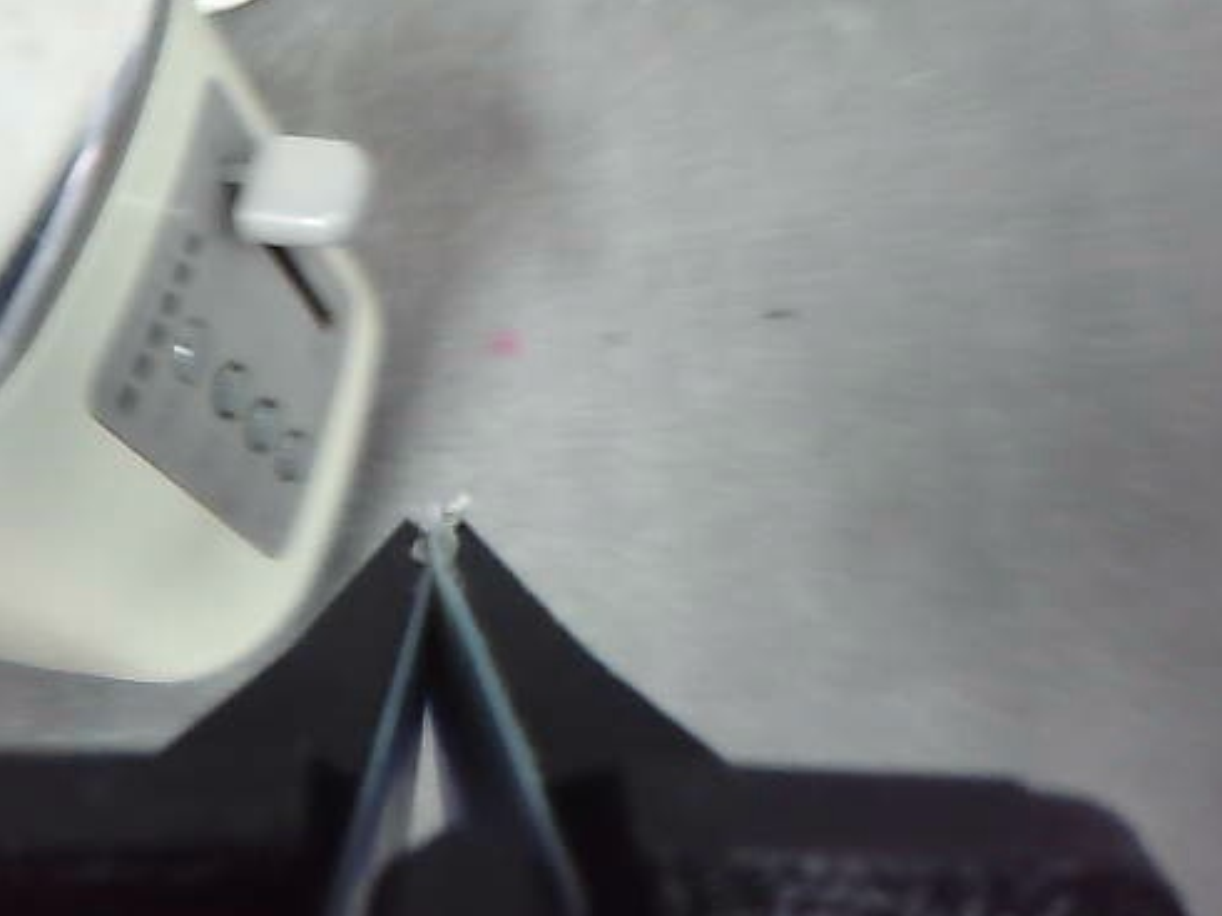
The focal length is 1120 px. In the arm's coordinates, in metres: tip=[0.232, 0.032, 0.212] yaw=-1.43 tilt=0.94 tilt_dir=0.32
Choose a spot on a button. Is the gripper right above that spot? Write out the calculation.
Button: at (304, 190)
Going straight down, the gripper lands at: (622, 808)
Gap right in the image ~ -0.051 m
Gap up in the image ~ 0.115 m
Image right, in the arm's axes = (cos(yaw), sin(yaw)) = (cos(-1.43), sin(-1.43)) = (0.140, -0.990)
Image up, in the arm's axes = (-sin(yaw), cos(yaw)) = (0.990, 0.140)
Move = gap right * image right + gap up * image up = -0.051 * (0.140, -0.990) + 0.115 * (0.990, 0.140) = (0.107, 0.067) m
Goal = tip + move = (0.232, 0.032) + (0.107, 0.067) = (0.339, 0.099) m
Length of the move = sqrt(0.107**2 + 0.067**2) = 0.126 m
Lined up (within 0.02 m)? 0.126 >= 0.02, so no
